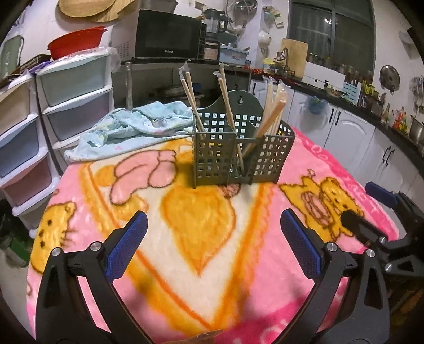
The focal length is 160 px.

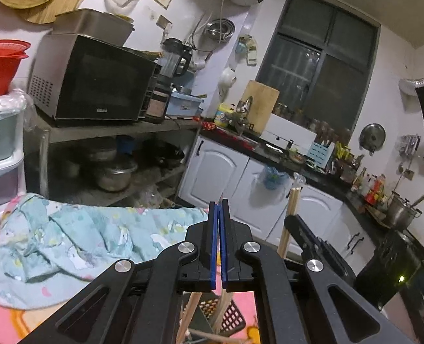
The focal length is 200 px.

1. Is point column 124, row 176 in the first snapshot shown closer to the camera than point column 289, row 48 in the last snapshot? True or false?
true
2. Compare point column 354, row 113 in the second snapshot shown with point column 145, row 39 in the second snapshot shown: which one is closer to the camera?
point column 145, row 39 in the second snapshot shown
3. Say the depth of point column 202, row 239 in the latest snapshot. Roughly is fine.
about 9 centimetres
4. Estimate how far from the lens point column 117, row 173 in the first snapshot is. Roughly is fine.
about 30 centimetres
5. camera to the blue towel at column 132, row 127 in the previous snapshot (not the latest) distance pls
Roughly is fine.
about 41 centimetres
